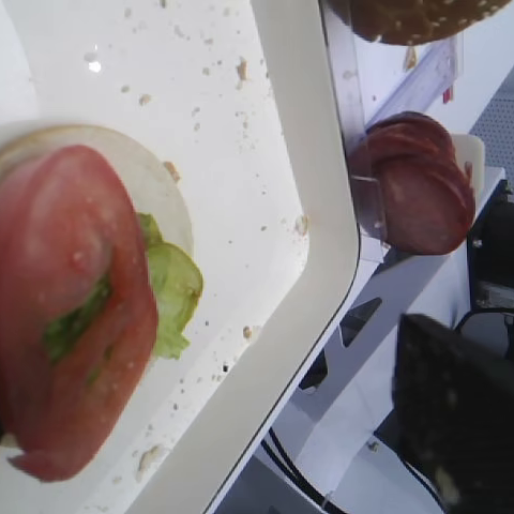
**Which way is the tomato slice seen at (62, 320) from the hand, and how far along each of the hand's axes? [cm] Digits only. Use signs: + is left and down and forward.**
(+3.2, -1.0, -0.1)

